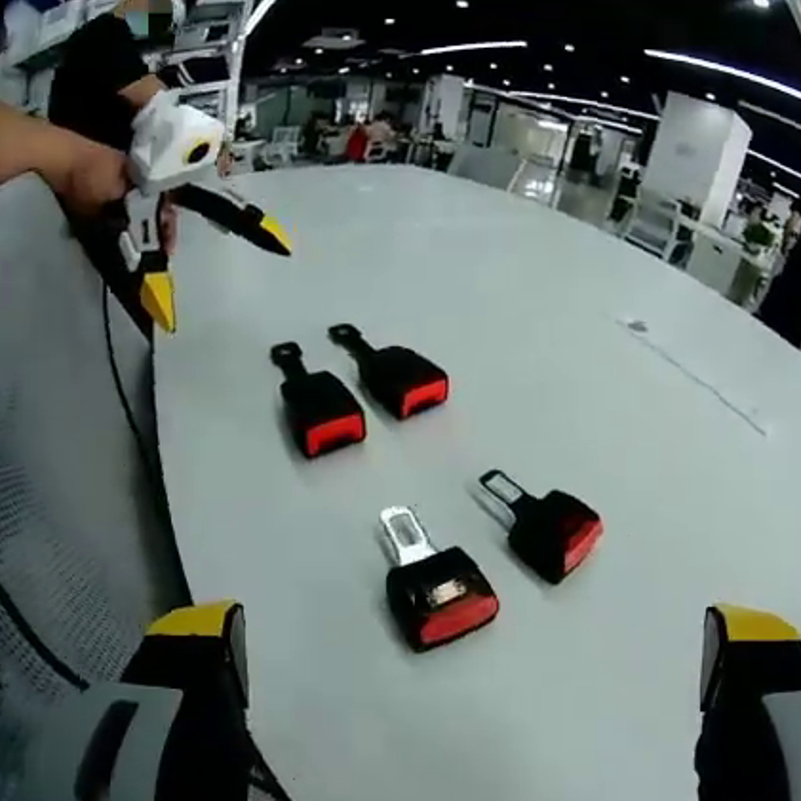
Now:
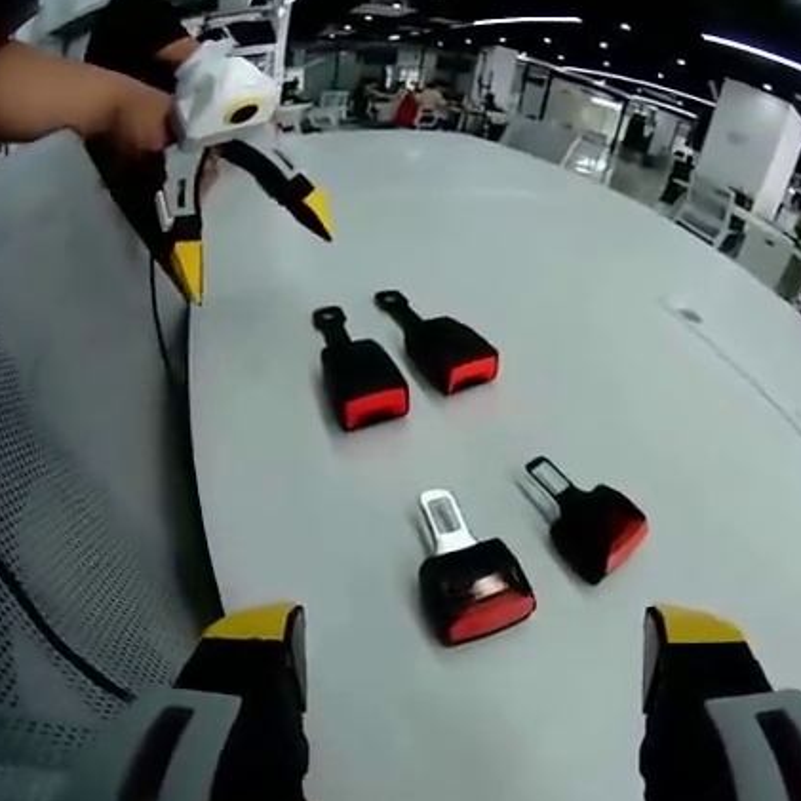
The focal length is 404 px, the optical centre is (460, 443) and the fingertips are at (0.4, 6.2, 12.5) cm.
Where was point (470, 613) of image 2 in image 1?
[437, 618]
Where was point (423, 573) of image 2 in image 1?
[389, 584]
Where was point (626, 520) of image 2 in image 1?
[581, 521]
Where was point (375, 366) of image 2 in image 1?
[332, 395]
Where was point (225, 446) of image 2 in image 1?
[194, 474]
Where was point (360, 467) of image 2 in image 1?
[323, 490]
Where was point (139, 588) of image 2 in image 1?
[120, 602]
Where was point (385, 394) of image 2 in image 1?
[343, 421]
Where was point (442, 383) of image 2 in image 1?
[396, 408]
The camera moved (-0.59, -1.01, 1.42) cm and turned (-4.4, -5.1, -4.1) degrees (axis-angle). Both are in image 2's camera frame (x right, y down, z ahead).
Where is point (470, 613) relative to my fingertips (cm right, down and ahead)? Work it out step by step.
In image 1: (437, 618)
Lens distortion: small
With the camera's turn undone = (437, 618) rotated by (4.4, 5.1, 4.1) degrees = (462, 581)
Disparity in y = 581 - 613 = -32 px
Pixels from centre = 581 - 443 = 138 px
Depth = (focal length * move down - pixels from centre * move ahead) / disparity = (404 * (-1.01) - 138 * 1.42) / (-32) = (-408.04 - 195.96) / (-32) = -604 / (-32) = 18.9 cm
Right of the camera ≈ 0.5 cm
Down from the camera ≈ 8.5 cm
From the fingertips = (right, down, depth) - fingertips = (0.5, 8.5, 18.9) - (0.4, 6.2, 12.5) = (0.1, 2.3, 6.4) cm
Between the fingers? no
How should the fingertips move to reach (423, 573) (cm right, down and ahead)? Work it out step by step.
In image 1: (389, 584)
Lens distortion: small
With the camera's turn undone = (389, 584) rotated by (4.4, 5.1, 4.1) degrees = (418, 545)
Disparity in y = 545 - 573 = -28 px
Pixels from centre = 545 - 443 = 102 px
Depth = (focal length * move down - pixels from centre * move ahead) / disparity = (404 * (-1.01) - 102 * 1.42) / (-28) = (-408.04 - 144.84) / (-28) = -552.88 / (-28) = 19.7 cm
Right of the camera ≈ -1.9 cm
Down from the camera ≈ 6.6 cm
From the fingertips = (right, down, depth) - fingertips = (-1.9, 6.6, 19.7) - (0.4, 6.2, 12.5) = (-2.3, 0.4, 7.2) cm
Between the fingers? no
